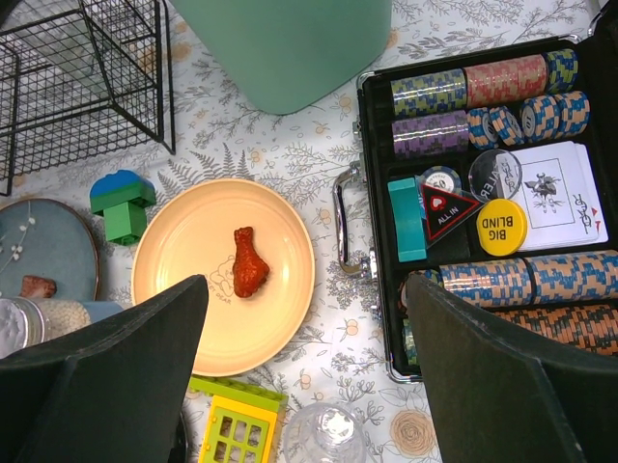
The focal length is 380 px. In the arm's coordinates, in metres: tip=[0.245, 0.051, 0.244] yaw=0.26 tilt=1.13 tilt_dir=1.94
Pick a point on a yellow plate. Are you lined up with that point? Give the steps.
Yellow plate: at (187, 241)
Spot straight below the gripper: (363, 311)
Gap right in the picture ~ -0.189 m
Gap up in the picture ~ 0.076 m
Picture right, in the arm's axes = (cos(yaw), sin(yaw)) = (cos(0.26), sin(0.26)) = (0.966, 0.257)
Picture up, in the arm's axes = (-sin(yaw), cos(yaw)) = (-0.257, 0.966)
Move = gap right * picture right + gap up * picture up = -0.189 * (0.966, 0.257) + 0.076 * (-0.257, 0.966) = (-0.202, 0.025) m
Target = tip + move = (0.245, 0.051) + (-0.202, 0.025) = (0.043, 0.076) m
Length of the move = sqrt((-0.202)**2 + 0.025**2) = 0.204 m
Lined up (within 0.02 m)? 0.204 >= 0.02, so no
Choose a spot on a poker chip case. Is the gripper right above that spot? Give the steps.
Poker chip case: at (379, 166)
Spot straight below the gripper: (363, 311)
Gap right in the picture ~ 0.023 m
Gap up in the picture ~ 0.132 m
Picture right, in the arm's axes = (cos(yaw), sin(yaw)) = (cos(0.26), sin(0.26)) = (0.966, 0.257)
Picture up, in the arm's axes = (-sin(yaw), cos(yaw)) = (-0.257, 0.966)
Move = gap right * picture right + gap up * picture up = 0.023 * (0.966, 0.257) + 0.132 * (-0.257, 0.966) = (-0.012, 0.133) m
Target = tip + move = (0.245, 0.051) + (-0.012, 0.133) = (0.233, 0.184) m
Length of the move = sqrt((-0.012)**2 + 0.133**2) = 0.134 m
Lined up (within 0.02 m)? 0.134 >= 0.02, so no
